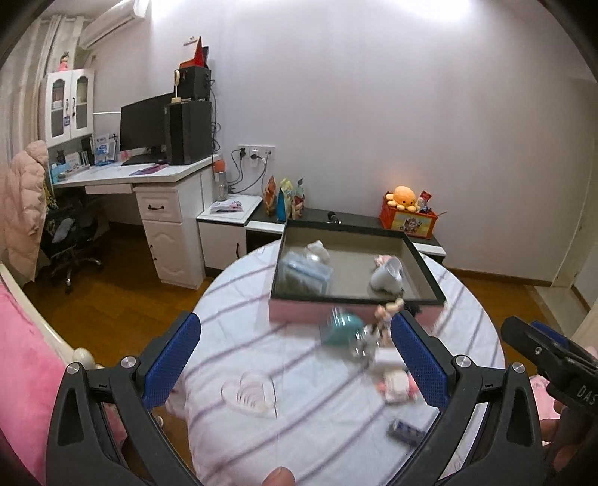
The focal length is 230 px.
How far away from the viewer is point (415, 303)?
1.008 ft

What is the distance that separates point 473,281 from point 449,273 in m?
1.681

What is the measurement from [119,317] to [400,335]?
152.0 cm

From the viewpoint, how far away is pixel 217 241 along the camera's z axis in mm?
1310

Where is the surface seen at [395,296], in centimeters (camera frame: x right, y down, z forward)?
(19.0, 9.3, 39.0)

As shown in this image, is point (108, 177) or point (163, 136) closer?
point (108, 177)

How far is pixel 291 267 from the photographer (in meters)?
0.363

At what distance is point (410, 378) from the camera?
0.230 metres

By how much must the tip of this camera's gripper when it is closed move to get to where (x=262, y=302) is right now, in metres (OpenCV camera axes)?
(-0.050, 0.057, 0.237)

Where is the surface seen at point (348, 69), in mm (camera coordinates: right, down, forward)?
(325, -1048, 1046)

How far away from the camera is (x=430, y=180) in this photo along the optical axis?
1313 millimetres

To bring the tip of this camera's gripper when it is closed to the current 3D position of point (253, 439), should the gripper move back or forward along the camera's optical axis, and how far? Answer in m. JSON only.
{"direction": "forward", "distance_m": 0.050}

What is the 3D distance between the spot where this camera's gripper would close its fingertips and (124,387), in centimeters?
9.9

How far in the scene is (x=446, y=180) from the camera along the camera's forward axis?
1286 millimetres

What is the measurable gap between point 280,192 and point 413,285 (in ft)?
3.197

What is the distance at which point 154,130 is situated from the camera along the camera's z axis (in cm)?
118.9

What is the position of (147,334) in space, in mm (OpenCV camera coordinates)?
(-797, 482, 1011)

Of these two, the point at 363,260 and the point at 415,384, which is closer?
the point at 415,384

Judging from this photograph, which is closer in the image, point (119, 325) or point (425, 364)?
point (425, 364)

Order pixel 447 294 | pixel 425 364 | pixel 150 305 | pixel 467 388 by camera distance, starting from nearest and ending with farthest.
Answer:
pixel 467 388, pixel 425 364, pixel 447 294, pixel 150 305

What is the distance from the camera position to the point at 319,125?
4.128ft

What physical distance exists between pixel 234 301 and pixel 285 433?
224 mm

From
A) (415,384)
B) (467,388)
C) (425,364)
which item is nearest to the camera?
(467,388)

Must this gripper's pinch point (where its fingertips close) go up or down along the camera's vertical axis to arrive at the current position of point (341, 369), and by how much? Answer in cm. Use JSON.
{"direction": "down", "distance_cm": 12.9}

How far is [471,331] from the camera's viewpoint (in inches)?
12.24

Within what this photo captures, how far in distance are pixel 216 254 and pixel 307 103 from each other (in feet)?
3.540

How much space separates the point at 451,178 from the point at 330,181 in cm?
86.8
